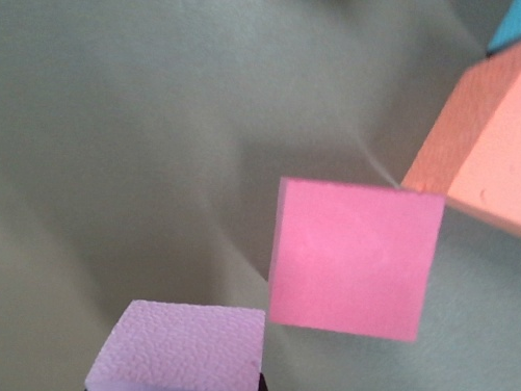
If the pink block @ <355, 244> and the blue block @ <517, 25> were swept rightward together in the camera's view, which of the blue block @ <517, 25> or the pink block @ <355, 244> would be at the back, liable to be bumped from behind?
the pink block

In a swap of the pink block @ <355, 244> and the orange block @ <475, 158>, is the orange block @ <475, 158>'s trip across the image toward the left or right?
left

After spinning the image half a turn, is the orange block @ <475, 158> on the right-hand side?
no

